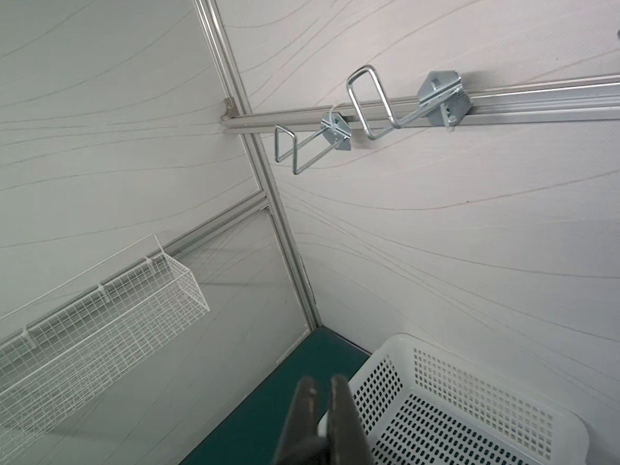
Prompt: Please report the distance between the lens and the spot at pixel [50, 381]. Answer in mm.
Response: 648mm

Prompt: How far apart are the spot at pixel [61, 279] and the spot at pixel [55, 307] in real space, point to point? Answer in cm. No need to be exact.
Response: 5cm

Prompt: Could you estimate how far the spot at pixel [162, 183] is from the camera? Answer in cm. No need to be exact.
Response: 72cm

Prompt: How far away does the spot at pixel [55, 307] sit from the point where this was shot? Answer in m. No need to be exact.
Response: 0.64m

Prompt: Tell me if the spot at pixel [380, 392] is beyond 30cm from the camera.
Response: Yes

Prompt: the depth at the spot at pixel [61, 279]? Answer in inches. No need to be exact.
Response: 25in

